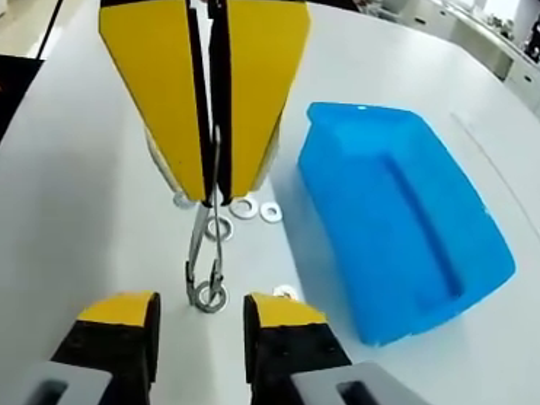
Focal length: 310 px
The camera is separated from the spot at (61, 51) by 0.277 m.
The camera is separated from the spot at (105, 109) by 0.232 m.
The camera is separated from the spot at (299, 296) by 0.177 m.
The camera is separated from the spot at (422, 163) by 0.247 m.
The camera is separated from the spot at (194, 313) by 0.155 m.
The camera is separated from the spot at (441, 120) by 0.387 m.
